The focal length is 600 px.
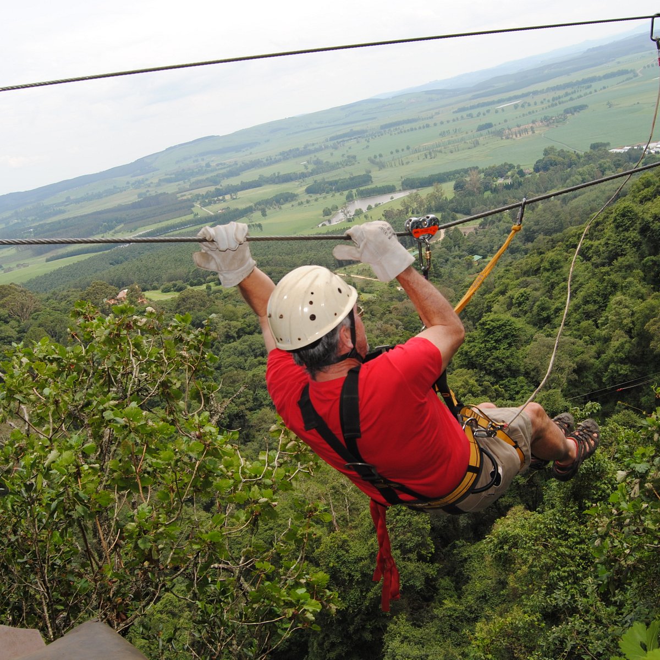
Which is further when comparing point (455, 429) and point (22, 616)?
point (22, 616)

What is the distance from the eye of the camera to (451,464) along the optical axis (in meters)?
3.00

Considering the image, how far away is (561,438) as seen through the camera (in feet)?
13.7

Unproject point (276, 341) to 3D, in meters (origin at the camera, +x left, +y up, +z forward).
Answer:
(0.25, -0.05, 2.77)

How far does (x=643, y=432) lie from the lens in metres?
6.13

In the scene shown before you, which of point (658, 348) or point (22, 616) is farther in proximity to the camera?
point (658, 348)

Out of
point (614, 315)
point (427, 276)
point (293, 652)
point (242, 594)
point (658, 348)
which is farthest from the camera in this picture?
point (614, 315)

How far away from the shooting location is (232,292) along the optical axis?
7194cm

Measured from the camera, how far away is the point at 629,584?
762cm

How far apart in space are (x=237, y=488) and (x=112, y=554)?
3.69 ft

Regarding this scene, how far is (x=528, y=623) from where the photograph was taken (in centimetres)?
1154

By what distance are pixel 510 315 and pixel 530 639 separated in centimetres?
3417

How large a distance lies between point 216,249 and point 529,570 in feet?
38.1

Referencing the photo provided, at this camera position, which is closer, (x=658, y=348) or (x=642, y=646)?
(x=642, y=646)

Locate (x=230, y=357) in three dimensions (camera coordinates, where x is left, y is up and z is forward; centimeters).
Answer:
(827, -226, 4956)

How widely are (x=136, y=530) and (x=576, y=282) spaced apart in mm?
41442

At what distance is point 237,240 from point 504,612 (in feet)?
52.2

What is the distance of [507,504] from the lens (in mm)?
21219

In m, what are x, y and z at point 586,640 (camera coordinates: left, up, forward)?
(-3.57, -4.32, 8.33)

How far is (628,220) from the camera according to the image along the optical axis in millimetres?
37688

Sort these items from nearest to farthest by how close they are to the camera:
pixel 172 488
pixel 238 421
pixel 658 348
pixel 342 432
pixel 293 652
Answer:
pixel 342 432 → pixel 172 488 → pixel 293 652 → pixel 658 348 → pixel 238 421

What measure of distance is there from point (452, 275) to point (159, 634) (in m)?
64.8

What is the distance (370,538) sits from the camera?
1948 centimetres
